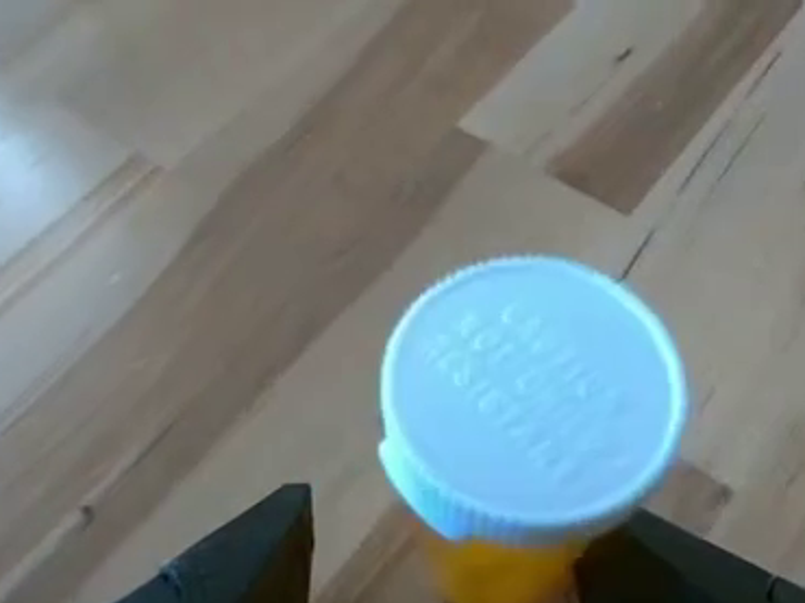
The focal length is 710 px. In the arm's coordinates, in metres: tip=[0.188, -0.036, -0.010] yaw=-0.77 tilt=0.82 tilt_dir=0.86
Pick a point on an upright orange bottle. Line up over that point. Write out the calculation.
Upright orange bottle: pixel (516, 490)
Where the gripper would land: (454, 520)
Error right in the picture ≈ 0.005 m
Error up in the picture ≈ -0.014 m (measured parallel to the ground, though from here the point appears above the landing spot)
Picture right, in the arm's axes = (cos(yaw), sin(yaw)) = (cos(-0.77), sin(-0.77)) = (0.718, -0.696)
Picture up, in the arm's axes = (-sin(yaw), cos(yaw)) = (0.696, 0.718)
Move = error right · picture right + error up · picture up = 0.005 · (0.718, -0.696) + (-0.014) · (0.696, 0.718) = (-0.006, -0.014) m
Goal = tip + move = (0.188, -0.036) + (-0.006, -0.014) = (0.182, -0.050) m
Length of the move = √((-0.006)² + (-0.014)²) = 0.015 m
Lined up already (within 0.02 m)? 0.015 < 0.02, so yes
